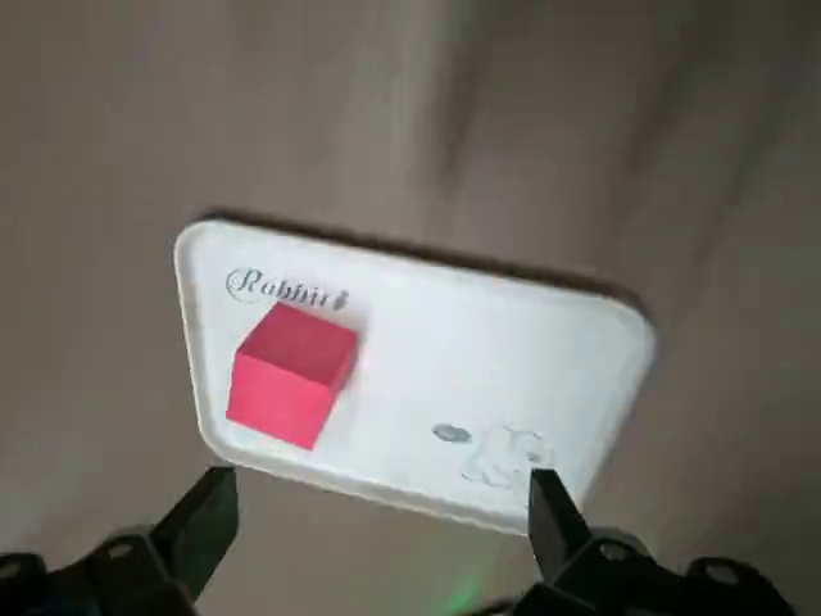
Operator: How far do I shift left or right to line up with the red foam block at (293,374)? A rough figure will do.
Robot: 6 centimetres left, more or less.
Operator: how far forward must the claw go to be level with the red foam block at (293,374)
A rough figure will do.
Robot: That'd be 13 centimetres.
